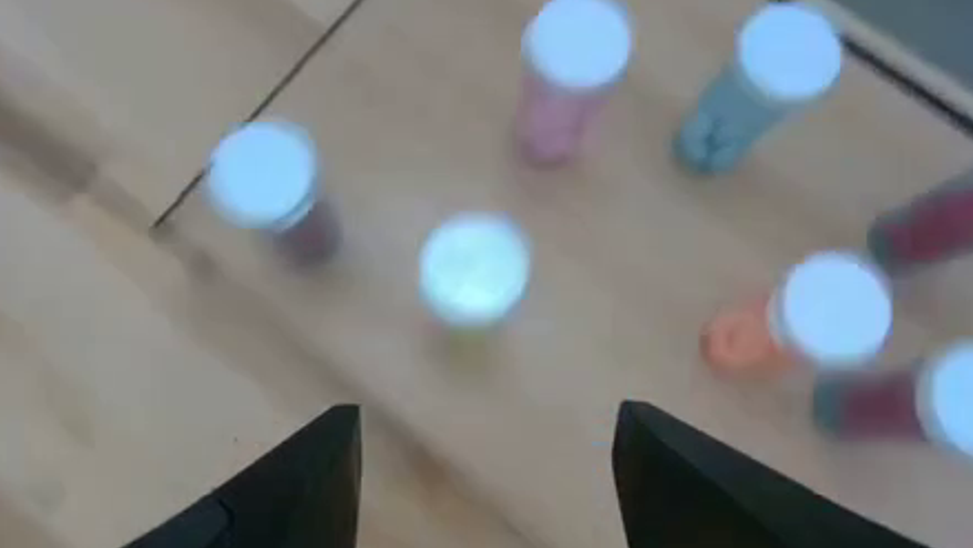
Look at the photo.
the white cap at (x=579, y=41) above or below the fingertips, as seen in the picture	above
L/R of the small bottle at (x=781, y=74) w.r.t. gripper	right
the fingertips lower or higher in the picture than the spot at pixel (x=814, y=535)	higher
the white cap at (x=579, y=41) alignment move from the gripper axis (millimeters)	right by 29; up by 57
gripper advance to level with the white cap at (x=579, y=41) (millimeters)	102
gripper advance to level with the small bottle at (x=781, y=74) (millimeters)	96
